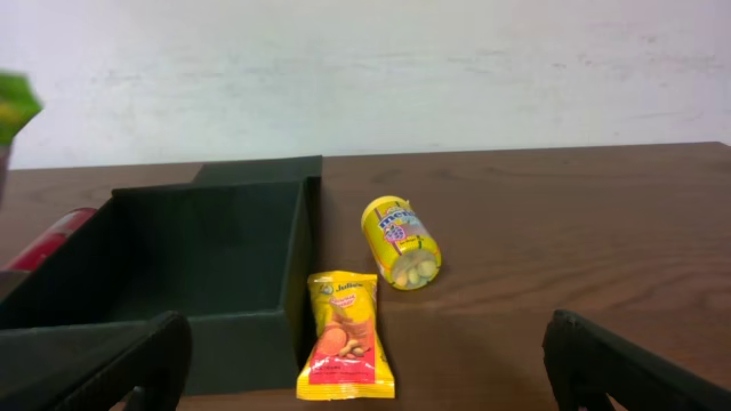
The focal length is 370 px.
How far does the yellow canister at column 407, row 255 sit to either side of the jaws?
right: 0.04 metres

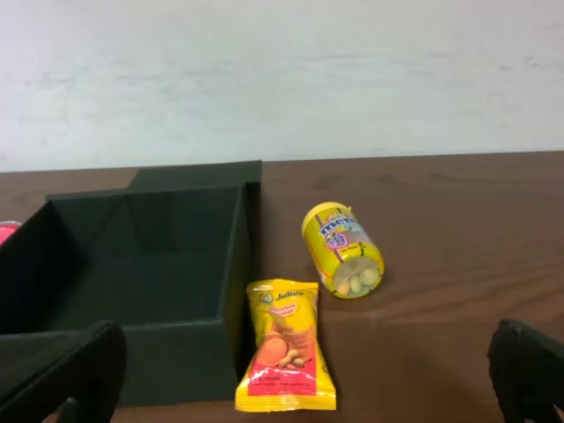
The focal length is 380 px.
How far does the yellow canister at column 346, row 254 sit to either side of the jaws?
right: 0.03 metres

